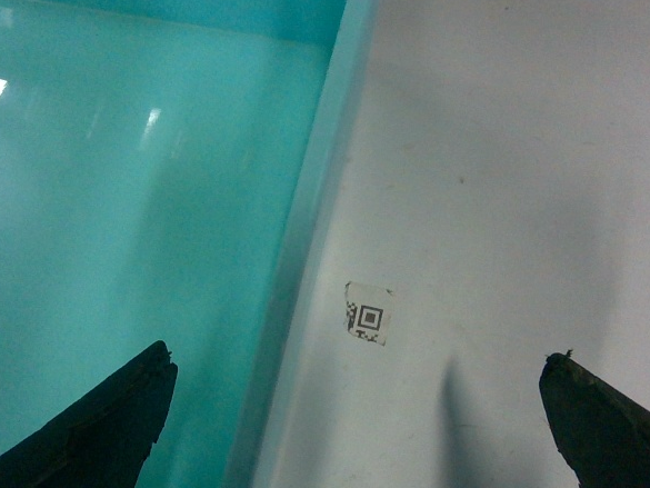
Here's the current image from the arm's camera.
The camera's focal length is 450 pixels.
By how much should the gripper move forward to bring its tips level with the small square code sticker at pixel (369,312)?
54 mm
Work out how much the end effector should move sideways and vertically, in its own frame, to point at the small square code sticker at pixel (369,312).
right 9 mm, down 28 mm
